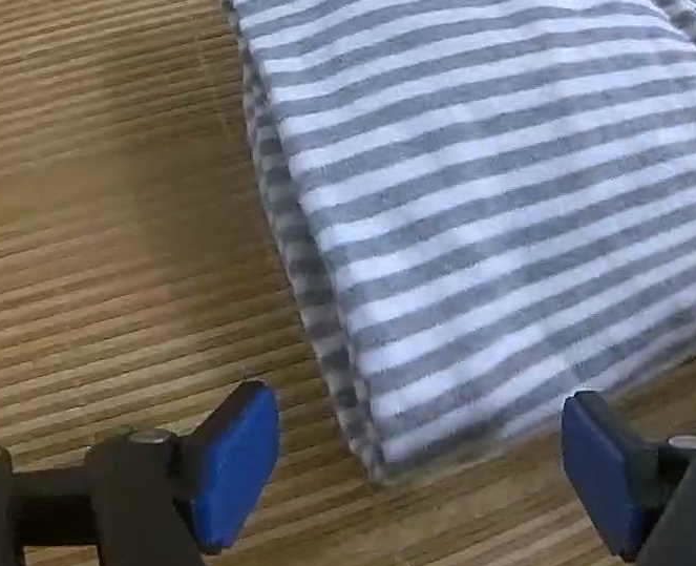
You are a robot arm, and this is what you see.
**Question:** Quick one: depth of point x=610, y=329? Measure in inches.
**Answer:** Its depth is about 7.3 in.

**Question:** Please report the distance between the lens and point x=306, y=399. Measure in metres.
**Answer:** It's 0.214 m away.

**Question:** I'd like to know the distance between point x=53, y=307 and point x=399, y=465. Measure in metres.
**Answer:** Close to 0.115 m.

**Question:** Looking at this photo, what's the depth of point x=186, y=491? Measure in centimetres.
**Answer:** About 9.4 cm from the camera.

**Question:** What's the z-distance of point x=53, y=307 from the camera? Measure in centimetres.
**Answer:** Depth: 22.2 cm.

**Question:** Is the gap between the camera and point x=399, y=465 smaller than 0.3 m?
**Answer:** yes

